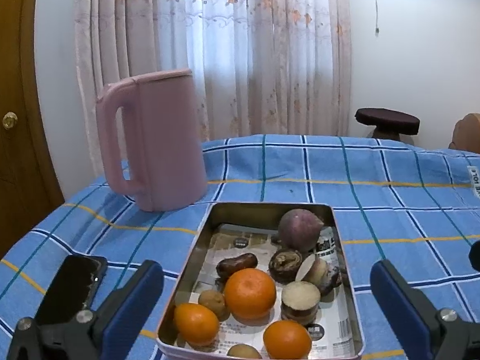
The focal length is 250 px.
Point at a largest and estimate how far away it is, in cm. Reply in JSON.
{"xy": [250, 293], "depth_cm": 19.7}
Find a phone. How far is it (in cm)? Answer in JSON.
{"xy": [68, 289], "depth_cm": 20.8}
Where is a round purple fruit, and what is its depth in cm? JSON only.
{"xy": [300, 230], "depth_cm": 26.5}
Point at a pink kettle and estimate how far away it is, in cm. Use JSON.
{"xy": [152, 140], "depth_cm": 33.0}
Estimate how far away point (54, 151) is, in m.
0.685
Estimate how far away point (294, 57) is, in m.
1.560
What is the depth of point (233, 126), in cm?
131.9
